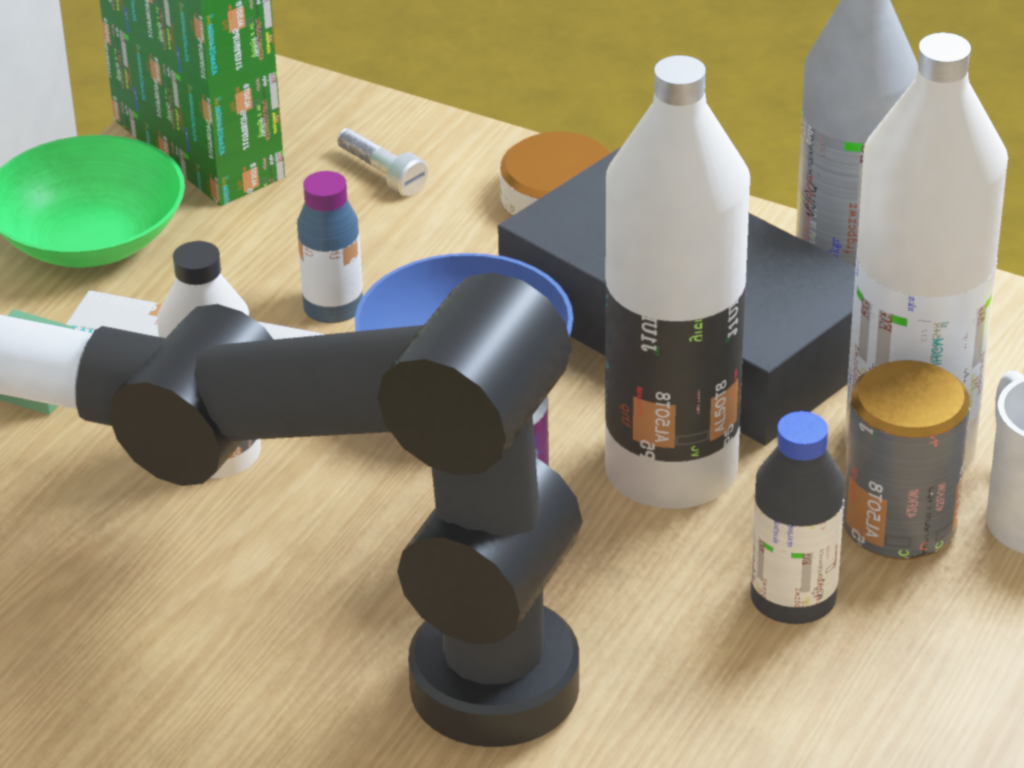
As the crow flies, the spot at pixel [78, 346] to the bottle located at [797, 524] is 1.5 ft.
The depth of the mug located at [1008, 464] is 6.2 ft.
The spot at pixel [78, 346] is at a depth of 6.1 ft.
The distance between the lens and the bottle located at [797, 524] is 5.9 ft.
Of the two, the spot at pixel [261, 308] and the spot at pixel [495, 585], the one nearest the camera is the spot at pixel [495, 585].
